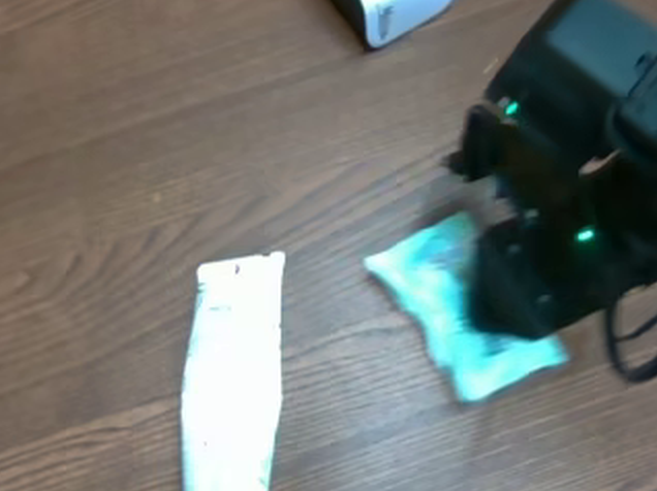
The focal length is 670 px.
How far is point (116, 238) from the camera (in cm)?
50.8
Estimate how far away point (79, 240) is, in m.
0.508
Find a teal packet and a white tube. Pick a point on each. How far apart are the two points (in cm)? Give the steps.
Teal packet: pixel (424, 267), depth ≈ 49.7 cm
White tube: pixel (232, 370), depth ≈ 44.6 cm
Offset across the image ≈ 15.1 cm
Depth offset = 49.7 - 44.6 = 5.1 cm
Distance = √(offset across the image² + depth offset²) = √(15.1² + 5.1²) = 15.9 cm
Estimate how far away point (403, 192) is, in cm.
51.7
